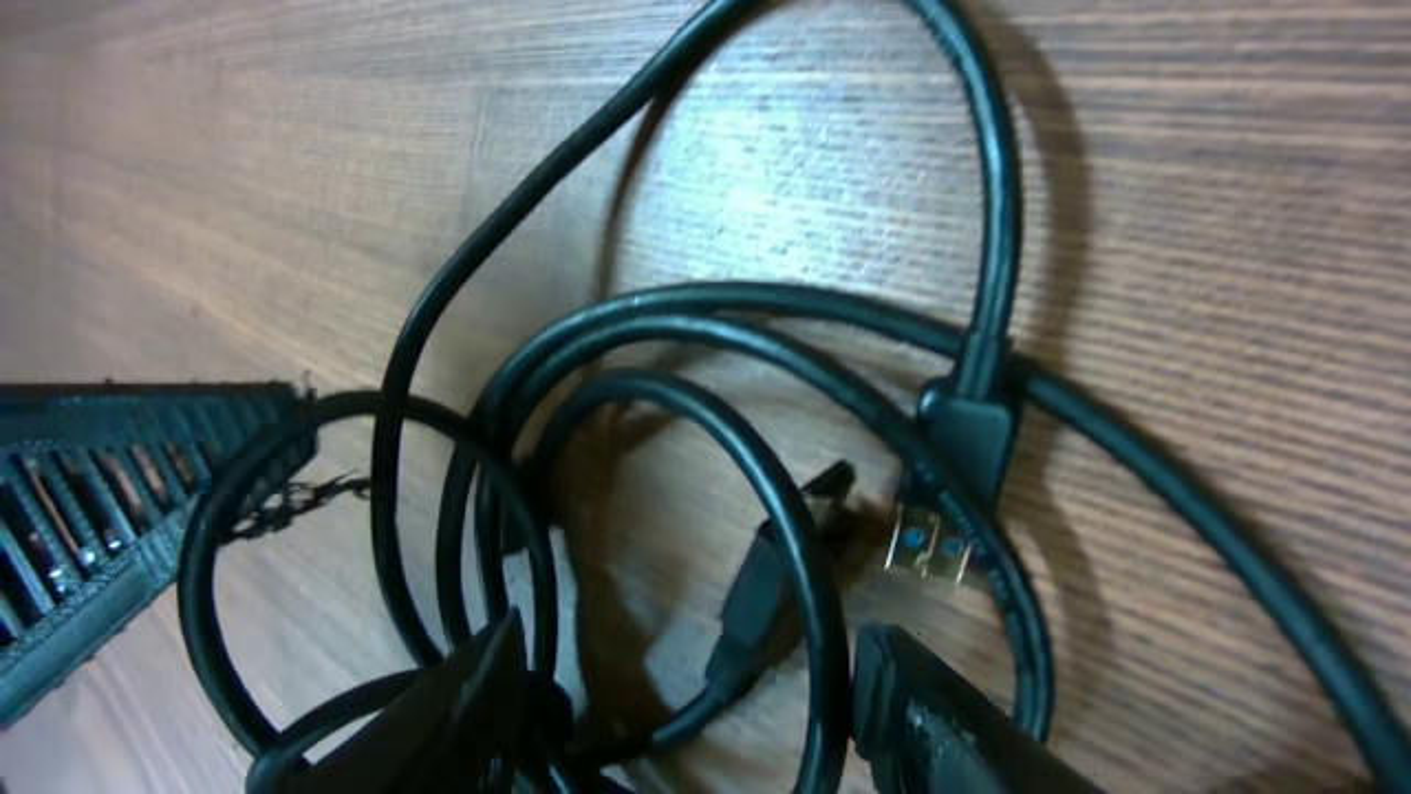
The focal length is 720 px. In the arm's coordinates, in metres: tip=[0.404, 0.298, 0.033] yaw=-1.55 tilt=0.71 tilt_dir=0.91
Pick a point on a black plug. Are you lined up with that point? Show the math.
Black plug: pixel (761, 627)
Where the gripper would land if lowered vertically: (800, 601)
Offset right in the image ≈ -0.007 m
Offset up in the image ≈ -0.006 m
Image right, in the arm's axes = (cos(yaw), sin(yaw)) = (cos(-1.55), sin(-1.55)) = (0.021, -1.000)
Image up, in the arm's axes = (-sin(yaw), cos(yaw)) = (1.000, 0.021)
Move = offset right * image right + offset up * image up = -0.007 * (0.021, -1.000) + (-0.006) * (1.000, 0.021) = (-0.006, 0.007) m
New position = tip + move = (0.404, 0.298) + (-0.006, 0.007) = (0.398, 0.305) m
Distance to move = sqrt((-0.006)^2 + 0.007^2) = 0.009 m
Lined up (within 0.02 m)? 0.009 < 0.02, so yes
